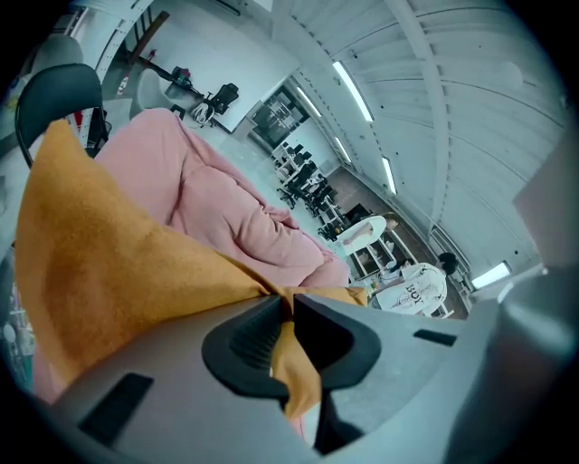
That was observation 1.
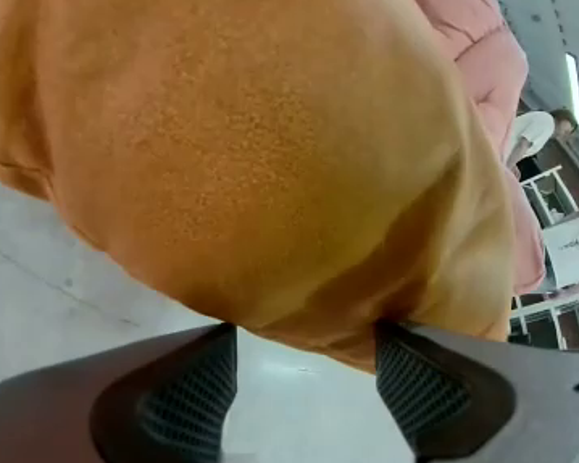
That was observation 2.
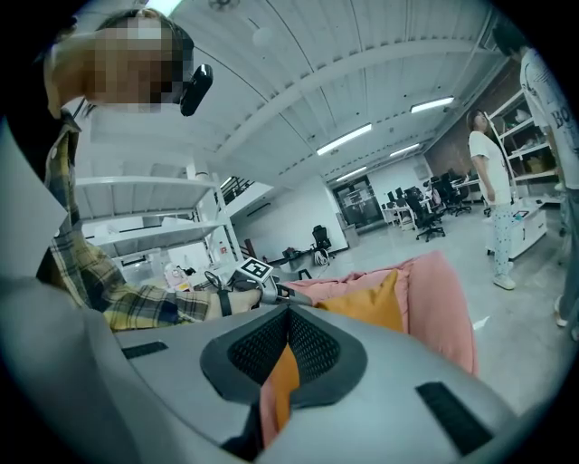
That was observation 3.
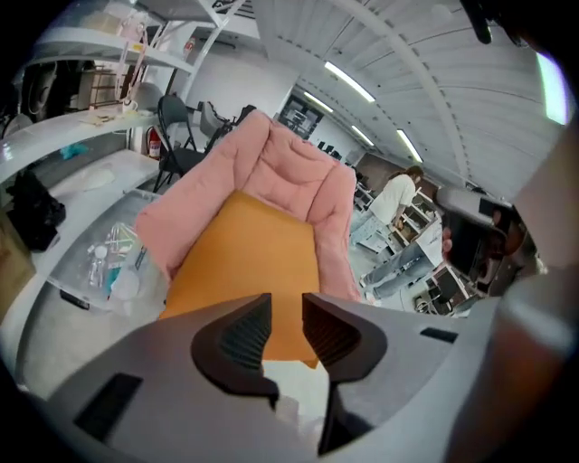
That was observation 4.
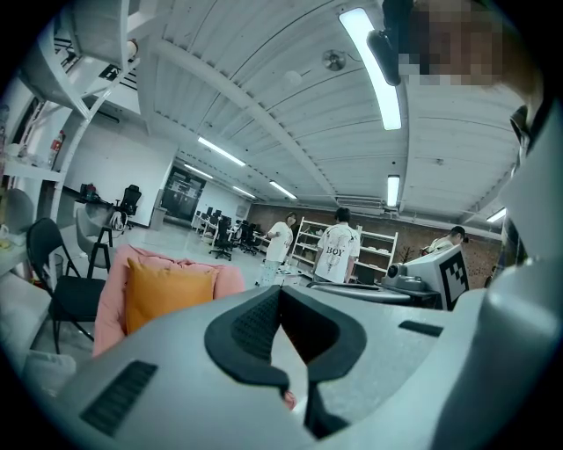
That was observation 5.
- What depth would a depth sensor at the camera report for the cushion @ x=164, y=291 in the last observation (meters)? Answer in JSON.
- {"result_m": 0.45}
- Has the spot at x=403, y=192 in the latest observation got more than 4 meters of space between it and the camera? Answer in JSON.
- {"result": false}
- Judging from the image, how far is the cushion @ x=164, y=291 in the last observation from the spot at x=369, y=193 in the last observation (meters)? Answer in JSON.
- {"result_m": 4.32}
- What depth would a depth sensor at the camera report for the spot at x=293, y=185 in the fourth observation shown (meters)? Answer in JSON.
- {"result_m": 0.68}
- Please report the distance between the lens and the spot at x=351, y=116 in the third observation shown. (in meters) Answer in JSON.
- {"result_m": 2.10}
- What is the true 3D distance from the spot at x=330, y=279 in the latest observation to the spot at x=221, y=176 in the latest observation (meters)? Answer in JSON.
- {"result_m": 5.29}
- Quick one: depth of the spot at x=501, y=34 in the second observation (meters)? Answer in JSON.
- {"result_m": 0.39}
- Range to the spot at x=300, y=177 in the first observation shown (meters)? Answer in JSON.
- {"result_m": 3.14}
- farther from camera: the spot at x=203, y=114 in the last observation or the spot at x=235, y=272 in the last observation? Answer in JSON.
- {"result": "spot at x=203, y=114 in the last observation"}
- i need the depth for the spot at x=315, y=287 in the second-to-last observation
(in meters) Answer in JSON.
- {"result_m": 0.38}
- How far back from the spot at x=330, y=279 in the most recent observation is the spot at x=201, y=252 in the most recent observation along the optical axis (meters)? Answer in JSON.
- {"result_m": 1.84}
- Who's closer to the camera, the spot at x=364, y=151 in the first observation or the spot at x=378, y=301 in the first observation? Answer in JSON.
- {"result": "spot at x=378, y=301 in the first observation"}
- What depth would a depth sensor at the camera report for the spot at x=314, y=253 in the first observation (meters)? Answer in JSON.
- {"result_m": 0.36}
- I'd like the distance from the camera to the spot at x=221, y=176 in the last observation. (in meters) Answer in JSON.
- {"result_m": 4.97}
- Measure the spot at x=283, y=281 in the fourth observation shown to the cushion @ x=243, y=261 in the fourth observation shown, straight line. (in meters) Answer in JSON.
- {"result_m": 0.11}
